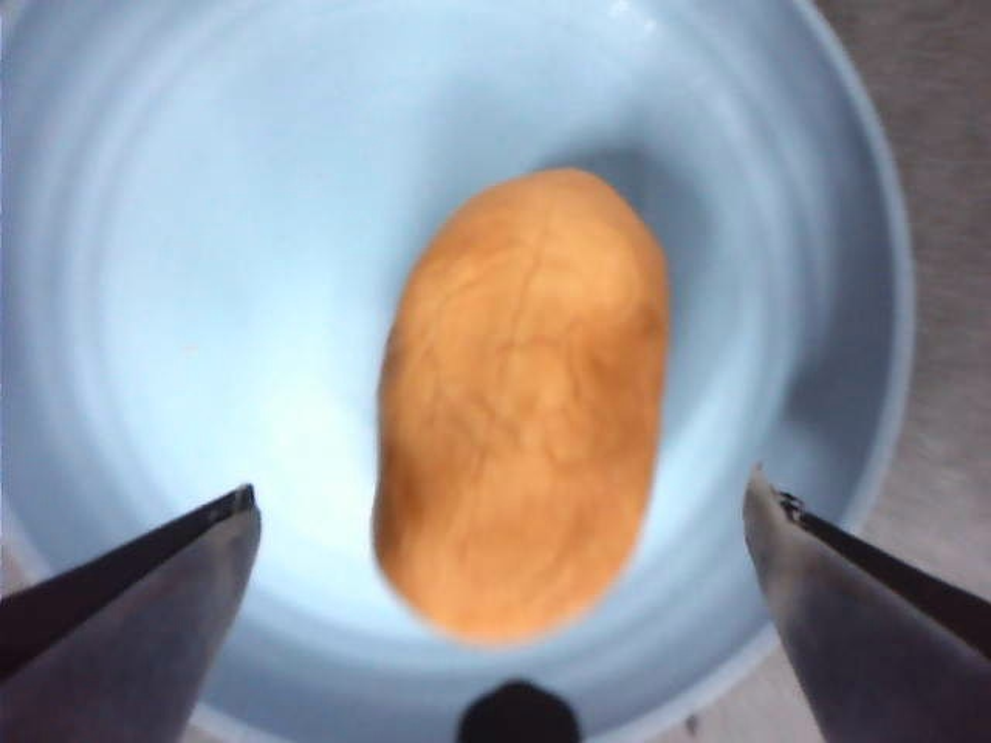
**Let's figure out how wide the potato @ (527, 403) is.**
5.0 centimetres wide.

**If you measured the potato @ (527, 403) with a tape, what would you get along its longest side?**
My estimate is 8.2 centimetres.

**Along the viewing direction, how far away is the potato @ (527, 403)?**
Approximately 10.9 centimetres.

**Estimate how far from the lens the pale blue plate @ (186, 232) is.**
Close to 16.2 centimetres.

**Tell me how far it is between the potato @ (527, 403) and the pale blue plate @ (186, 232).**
Just about 10.1 centimetres.

